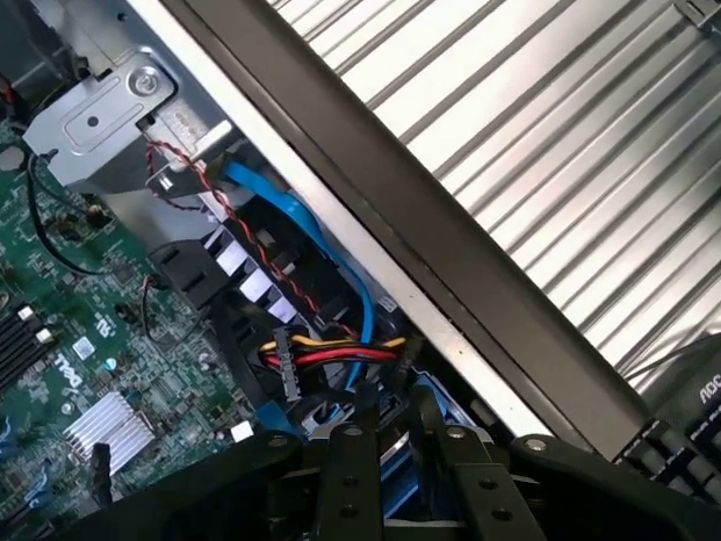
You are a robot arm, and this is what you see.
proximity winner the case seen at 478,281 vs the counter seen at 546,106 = case
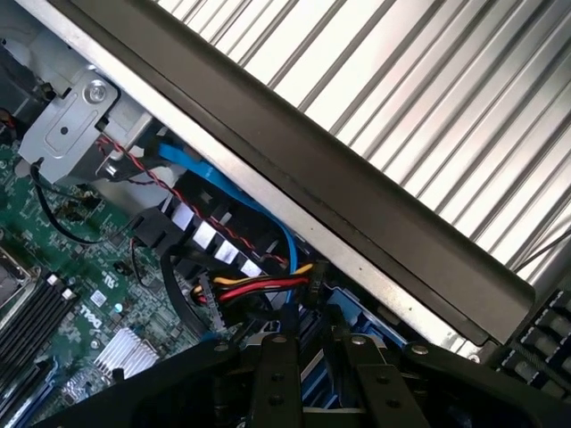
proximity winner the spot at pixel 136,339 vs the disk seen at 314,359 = disk seen at 314,359
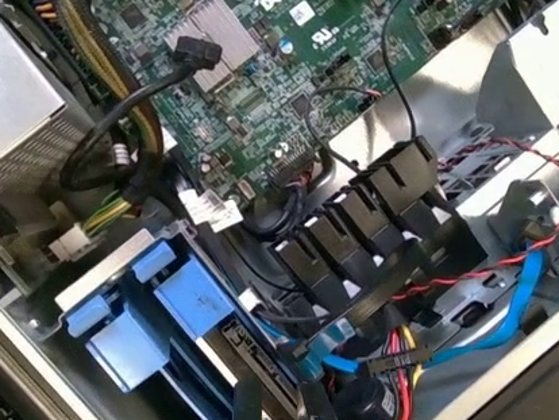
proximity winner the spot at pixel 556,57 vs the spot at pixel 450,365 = spot at pixel 450,365
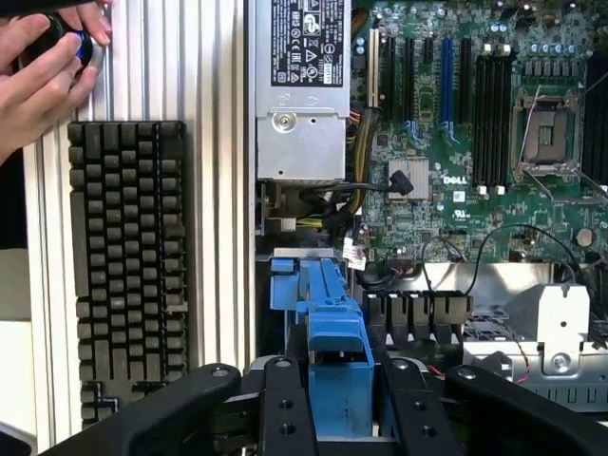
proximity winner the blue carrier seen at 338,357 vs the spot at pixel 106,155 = blue carrier seen at 338,357
